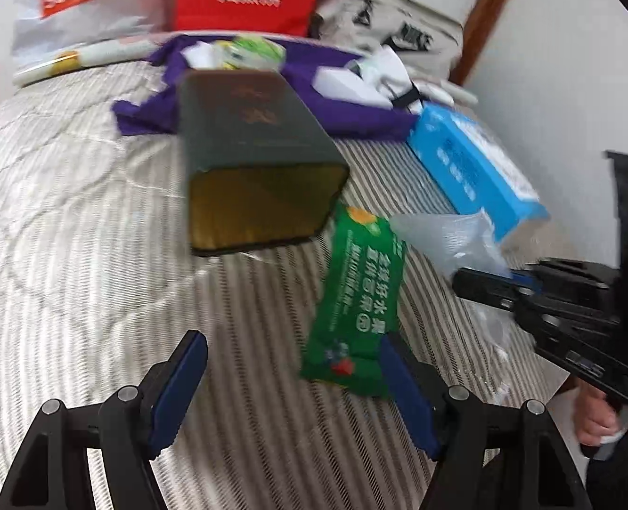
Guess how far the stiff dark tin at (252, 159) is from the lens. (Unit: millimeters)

Approx. 115 mm

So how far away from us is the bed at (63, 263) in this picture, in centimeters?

Approx. 12 cm

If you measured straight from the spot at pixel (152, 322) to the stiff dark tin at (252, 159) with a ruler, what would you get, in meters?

Approx. 0.09 m

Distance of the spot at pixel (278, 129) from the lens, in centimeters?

Approx. 13 cm

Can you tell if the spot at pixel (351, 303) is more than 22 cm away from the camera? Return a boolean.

False

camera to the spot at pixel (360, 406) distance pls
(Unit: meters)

Approx. 0.13 m

